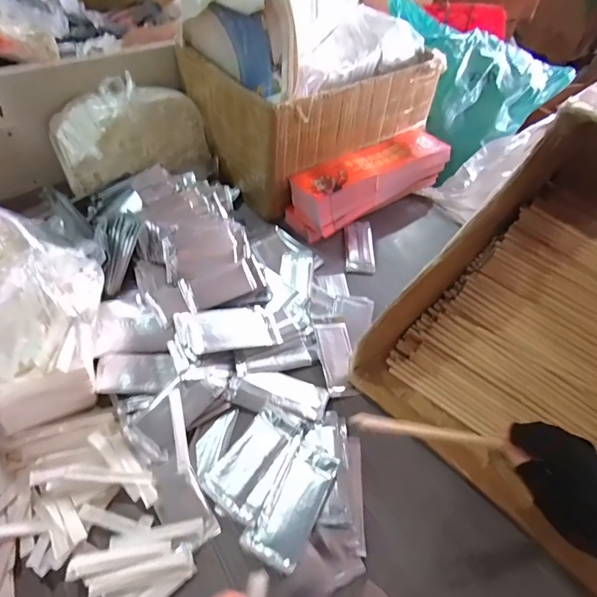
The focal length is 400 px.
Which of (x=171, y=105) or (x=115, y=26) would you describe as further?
(x=115, y=26)

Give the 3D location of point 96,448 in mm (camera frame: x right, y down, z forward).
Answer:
(-224, 166, 449)

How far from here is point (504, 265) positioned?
0.57 m

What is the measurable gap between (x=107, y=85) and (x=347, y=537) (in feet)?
2.48

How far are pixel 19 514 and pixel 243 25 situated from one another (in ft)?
2.21

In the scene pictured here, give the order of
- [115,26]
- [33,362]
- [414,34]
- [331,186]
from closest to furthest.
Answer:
[33,362] → [331,186] → [414,34] → [115,26]

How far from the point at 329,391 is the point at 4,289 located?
16.15 inches

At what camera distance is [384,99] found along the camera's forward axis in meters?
0.72

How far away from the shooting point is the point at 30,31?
102.3 cm

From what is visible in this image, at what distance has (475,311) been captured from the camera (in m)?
0.56

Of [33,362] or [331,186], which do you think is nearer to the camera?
[33,362]

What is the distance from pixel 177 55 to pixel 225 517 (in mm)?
746

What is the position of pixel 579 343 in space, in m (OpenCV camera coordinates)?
(0.357, 0.057, 0.515)

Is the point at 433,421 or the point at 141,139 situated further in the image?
the point at 141,139

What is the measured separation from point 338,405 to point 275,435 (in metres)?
0.10

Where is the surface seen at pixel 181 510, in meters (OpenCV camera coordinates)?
(-0.124, 0.226, 0.432)

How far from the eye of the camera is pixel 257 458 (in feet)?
1.53

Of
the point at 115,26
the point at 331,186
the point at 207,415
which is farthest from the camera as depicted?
the point at 115,26

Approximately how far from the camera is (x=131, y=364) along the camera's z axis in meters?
0.50

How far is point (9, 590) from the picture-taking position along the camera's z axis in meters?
0.38

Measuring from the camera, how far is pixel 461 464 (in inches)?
18.45

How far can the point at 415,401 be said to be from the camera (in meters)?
0.52

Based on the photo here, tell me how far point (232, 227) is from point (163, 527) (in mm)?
398
